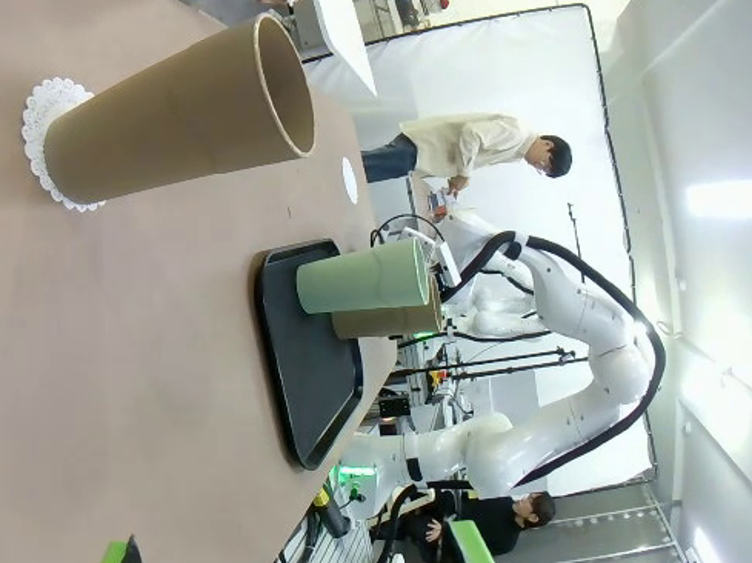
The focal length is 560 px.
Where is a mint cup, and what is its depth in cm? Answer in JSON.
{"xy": [386, 274], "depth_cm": 65.4}
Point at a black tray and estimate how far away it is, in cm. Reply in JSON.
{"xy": [317, 366], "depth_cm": 73.7}
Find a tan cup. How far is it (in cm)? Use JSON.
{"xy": [225, 108], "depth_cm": 26.4}
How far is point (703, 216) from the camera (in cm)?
291.0
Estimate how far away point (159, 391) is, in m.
0.41
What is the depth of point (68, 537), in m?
0.30
